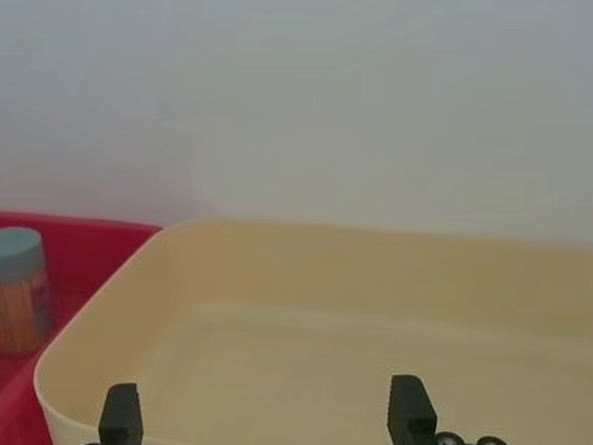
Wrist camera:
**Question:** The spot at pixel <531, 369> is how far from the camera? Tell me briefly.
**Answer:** 0.424 meters or so.

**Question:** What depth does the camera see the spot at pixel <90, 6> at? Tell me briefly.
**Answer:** I'd say 0.424 meters.

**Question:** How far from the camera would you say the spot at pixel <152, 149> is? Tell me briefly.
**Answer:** Around 0.455 meters.

